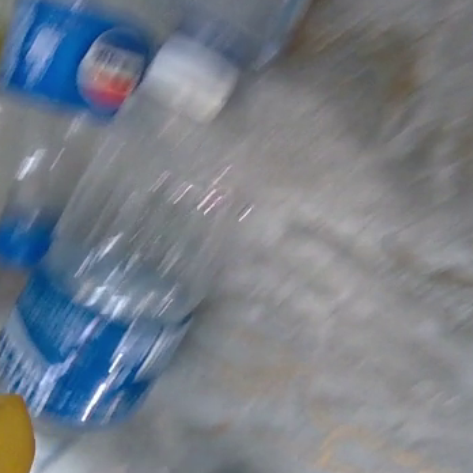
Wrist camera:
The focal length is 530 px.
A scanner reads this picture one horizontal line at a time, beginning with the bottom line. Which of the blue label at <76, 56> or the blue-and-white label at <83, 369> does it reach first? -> The blue-and-white label.
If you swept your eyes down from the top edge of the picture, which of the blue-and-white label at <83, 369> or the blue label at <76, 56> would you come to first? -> The blue label.
